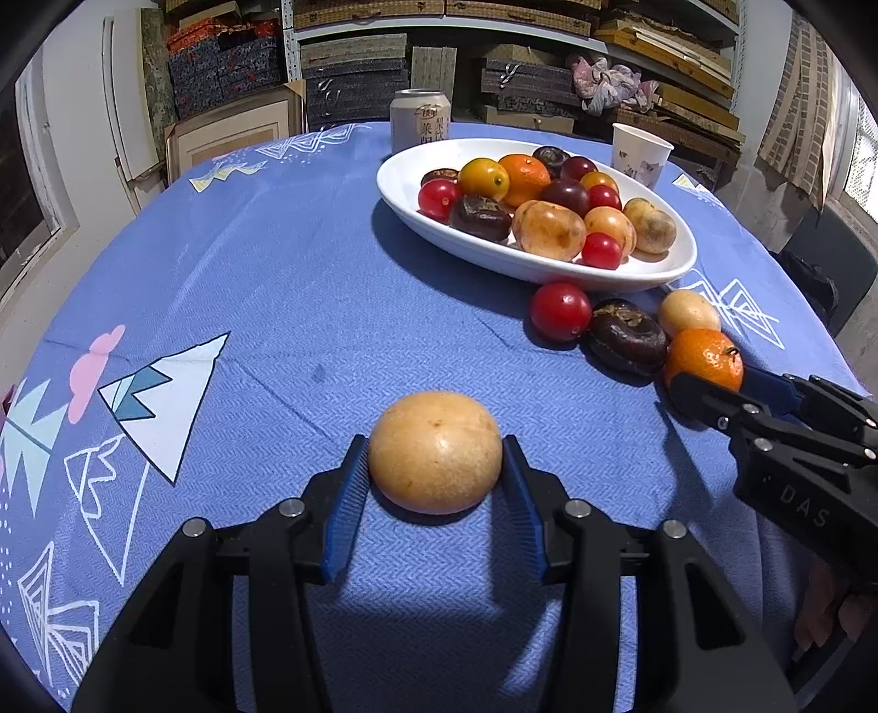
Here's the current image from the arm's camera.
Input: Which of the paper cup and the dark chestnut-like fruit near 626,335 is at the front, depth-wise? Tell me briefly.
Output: Closer: the dark chestnut-like fruit
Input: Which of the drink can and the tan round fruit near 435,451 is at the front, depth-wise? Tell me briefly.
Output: Closer: the tan round fruit
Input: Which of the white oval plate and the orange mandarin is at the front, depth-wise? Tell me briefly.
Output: Closer: the orange mandarin
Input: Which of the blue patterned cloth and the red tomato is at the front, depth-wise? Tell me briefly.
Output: Closer: the red tomato
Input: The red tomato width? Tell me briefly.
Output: Probably around 3.0 cm.
